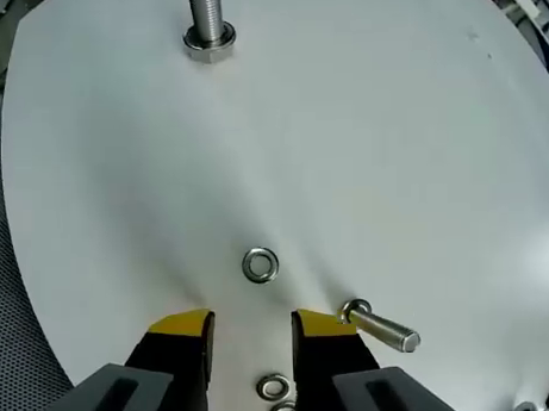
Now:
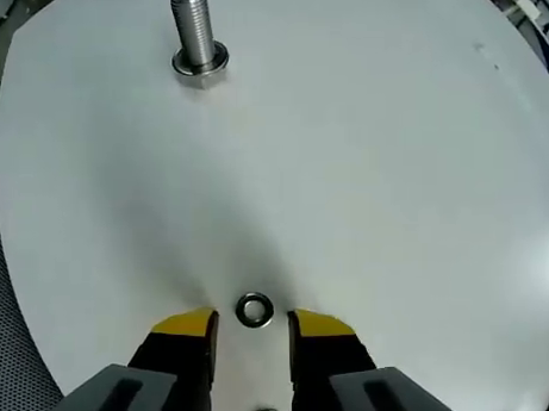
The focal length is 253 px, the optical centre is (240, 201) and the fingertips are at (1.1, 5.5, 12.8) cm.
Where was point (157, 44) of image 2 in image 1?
[167, 24]
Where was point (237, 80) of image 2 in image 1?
[243, 57]
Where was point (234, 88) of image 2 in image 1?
[239, 65]
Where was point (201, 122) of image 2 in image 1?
[208, 98]
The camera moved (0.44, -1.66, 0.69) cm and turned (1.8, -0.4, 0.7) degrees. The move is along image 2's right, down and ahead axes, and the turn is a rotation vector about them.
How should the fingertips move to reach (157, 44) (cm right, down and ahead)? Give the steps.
Same point in image 1: (167, 24)
Lens distortion: too large to triangulate
Depth: about 16.6 cm
Right of the camera: about -6.7 cm
Down from the camera: about -12.6 cm
Offset = (right, down, depth) - fingertips = (-6.7, -12.6, 16.6) - (1.1, 5.5, 12.8) = (-7.8, -18.1, 3.8) cm
Would the fingertips close on that exact spot? no
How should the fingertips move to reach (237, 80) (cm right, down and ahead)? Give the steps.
Same point in image 1: (243, 57)
Lens distortion: too large to triangulate
Depth: about 15.3 cm
Right of the camera: about -0.2 cm
Down from the camera: about -8.0 cm
Offset = (right, down, depth) - fingertips = (-0.2, -8.0, 15.3) - (1.1, 5.5, 12.8) = (-1.3, -13.5, 2.5) cm
Would the fingertips close on that exact spot? no
